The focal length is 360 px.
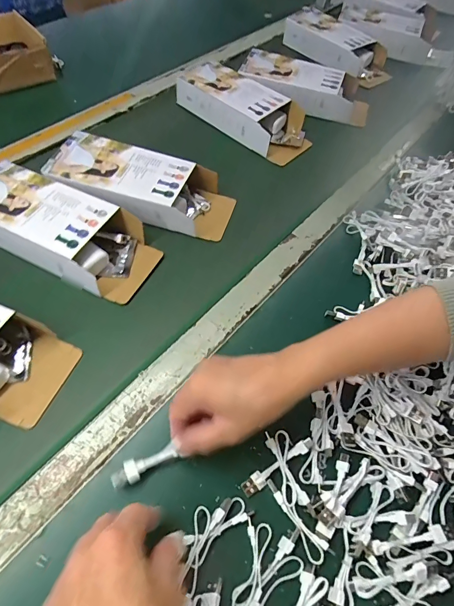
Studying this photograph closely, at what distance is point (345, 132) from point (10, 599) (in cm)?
78.2

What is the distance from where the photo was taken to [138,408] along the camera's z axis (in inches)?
14.68

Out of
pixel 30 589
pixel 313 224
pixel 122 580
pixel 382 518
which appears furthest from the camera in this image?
pixel 313 224

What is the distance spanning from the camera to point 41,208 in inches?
17.70

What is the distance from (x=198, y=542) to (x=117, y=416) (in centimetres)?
13.9

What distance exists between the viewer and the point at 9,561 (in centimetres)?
29.7

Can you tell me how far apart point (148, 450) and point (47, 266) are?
0.263m

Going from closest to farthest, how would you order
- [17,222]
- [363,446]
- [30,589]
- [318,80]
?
1. [30,589]
2. [363,446]
3. [17,222]
4. [318,80]

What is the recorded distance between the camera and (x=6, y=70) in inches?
24.86

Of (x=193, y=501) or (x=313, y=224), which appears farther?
(x=313, y=224)

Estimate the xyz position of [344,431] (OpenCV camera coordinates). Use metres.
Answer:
(0.115, 0.125, 0.351)

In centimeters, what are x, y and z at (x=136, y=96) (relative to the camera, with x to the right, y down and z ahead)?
(-17.2, -39.2, 68.4)

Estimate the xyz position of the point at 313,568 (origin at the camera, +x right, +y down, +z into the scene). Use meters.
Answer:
(0.072, 0.221, 0.300)

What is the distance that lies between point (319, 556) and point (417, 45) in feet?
3.262

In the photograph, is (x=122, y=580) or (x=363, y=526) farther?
(x=363, y=526)

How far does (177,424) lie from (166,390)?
0.069 meters

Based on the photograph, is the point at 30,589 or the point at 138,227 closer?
the point at 30,589

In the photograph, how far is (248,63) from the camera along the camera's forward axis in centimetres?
68.3

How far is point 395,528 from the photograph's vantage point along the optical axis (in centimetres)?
32.1

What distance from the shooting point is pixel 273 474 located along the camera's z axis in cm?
33.6

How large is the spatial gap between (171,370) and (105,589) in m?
0.217

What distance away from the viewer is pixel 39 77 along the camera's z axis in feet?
2.185

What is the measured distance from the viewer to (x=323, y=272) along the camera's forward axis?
1.590ft
